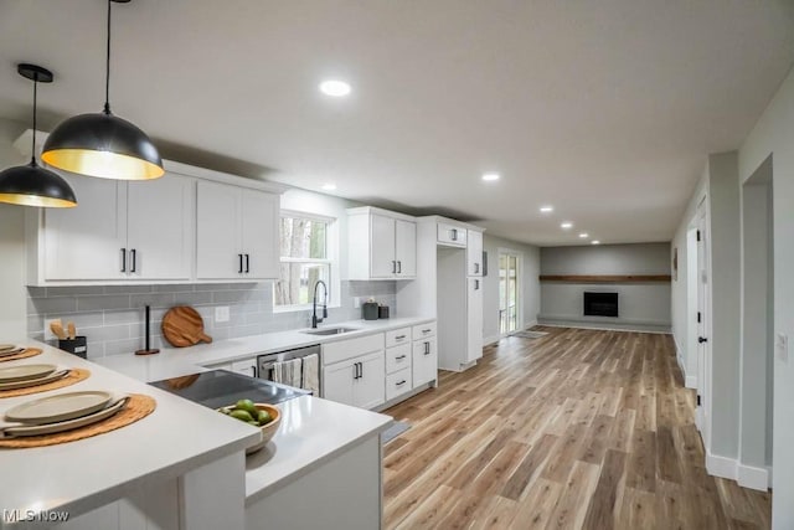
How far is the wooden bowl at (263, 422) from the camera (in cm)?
124.1
